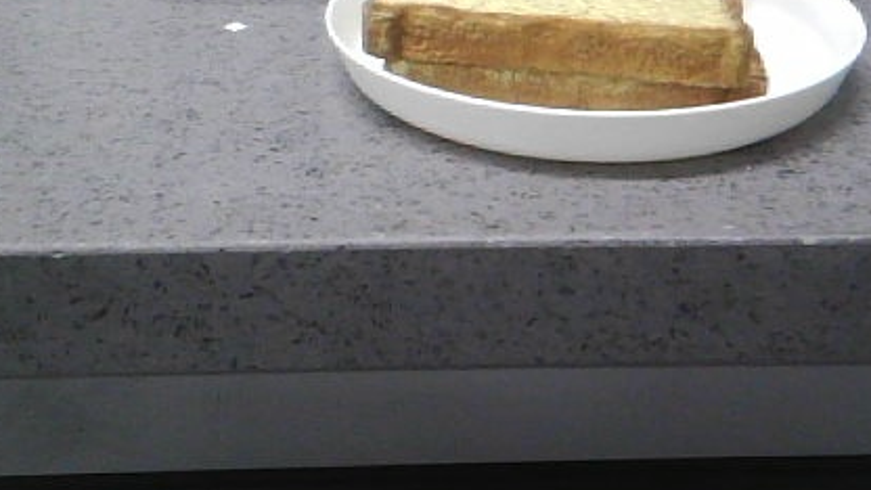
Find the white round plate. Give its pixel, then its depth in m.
(809, 36), 0.374 m
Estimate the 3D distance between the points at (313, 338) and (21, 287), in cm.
7.4
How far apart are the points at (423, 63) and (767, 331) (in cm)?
12.6
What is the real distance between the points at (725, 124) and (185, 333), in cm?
15.5
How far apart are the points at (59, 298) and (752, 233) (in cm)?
17.8
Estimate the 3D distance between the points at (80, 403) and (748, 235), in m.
0.196
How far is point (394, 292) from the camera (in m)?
0.266
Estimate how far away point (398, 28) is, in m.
0.310
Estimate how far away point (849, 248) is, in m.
0.266
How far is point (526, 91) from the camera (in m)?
0.313
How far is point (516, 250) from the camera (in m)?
0.263
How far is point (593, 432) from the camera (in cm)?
31.0
